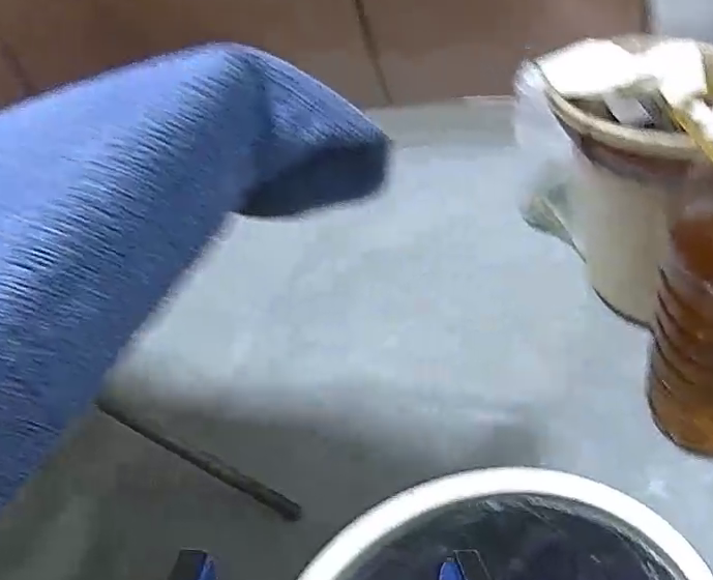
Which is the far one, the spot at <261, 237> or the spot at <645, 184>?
spot at <261, 237>
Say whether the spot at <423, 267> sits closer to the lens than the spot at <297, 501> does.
Nope
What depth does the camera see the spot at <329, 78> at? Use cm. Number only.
110.8
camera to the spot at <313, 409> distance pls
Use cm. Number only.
76.8
